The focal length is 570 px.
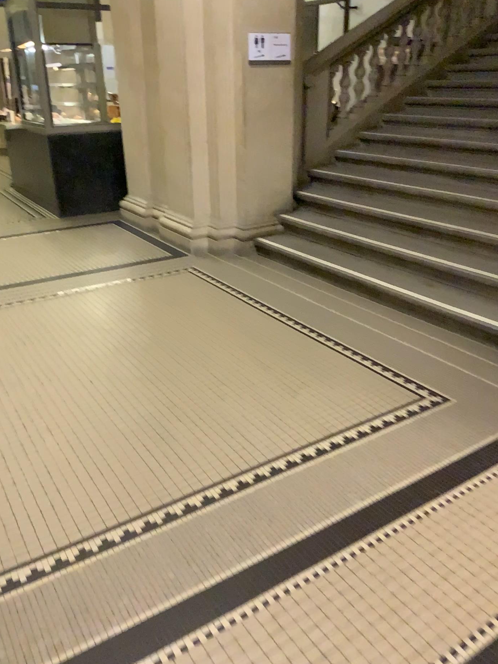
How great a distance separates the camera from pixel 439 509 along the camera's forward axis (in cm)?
213

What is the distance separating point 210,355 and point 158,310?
0.83m

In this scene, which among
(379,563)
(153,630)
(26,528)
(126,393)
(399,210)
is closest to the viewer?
(153,630)

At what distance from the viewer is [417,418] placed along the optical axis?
8.88ft

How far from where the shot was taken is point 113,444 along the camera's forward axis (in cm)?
253

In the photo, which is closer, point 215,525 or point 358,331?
point 215,525

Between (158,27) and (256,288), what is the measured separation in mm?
2512

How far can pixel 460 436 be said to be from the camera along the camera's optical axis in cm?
256

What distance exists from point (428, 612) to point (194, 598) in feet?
2.30

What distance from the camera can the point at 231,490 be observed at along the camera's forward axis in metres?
2.24

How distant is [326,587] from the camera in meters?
1.81

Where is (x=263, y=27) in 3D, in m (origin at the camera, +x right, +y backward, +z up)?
(0.13, -4.76, 2.55)

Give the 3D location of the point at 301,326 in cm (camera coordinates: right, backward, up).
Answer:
(34, -373, 4)

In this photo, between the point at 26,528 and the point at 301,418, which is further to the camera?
the point at 301,418

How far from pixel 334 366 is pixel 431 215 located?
190 cm

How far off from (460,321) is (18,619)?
9.63ft

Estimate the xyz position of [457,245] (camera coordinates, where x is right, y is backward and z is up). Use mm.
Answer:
(1554, -4264, 643)

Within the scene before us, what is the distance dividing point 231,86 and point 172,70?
566mm

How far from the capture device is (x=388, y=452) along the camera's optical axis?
2458mm

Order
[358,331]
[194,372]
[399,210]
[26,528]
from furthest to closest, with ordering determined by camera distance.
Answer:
[399,210], [358,331], [194,372], [26,528]

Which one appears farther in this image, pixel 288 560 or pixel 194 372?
pixel 194 372

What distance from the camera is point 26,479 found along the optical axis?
2.30 m

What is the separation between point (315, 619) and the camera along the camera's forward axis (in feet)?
5.58
